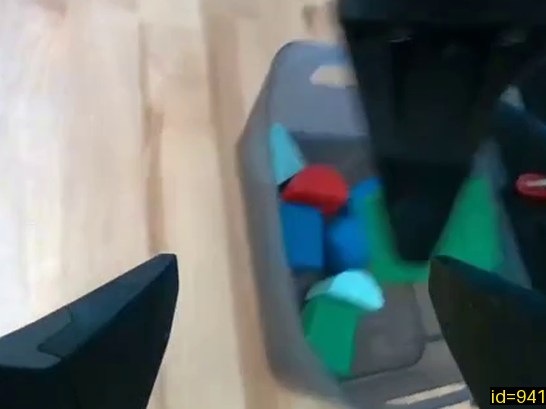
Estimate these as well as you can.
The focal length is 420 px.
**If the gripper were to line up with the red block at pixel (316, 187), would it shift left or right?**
right

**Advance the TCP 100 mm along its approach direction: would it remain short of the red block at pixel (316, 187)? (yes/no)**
Yes.

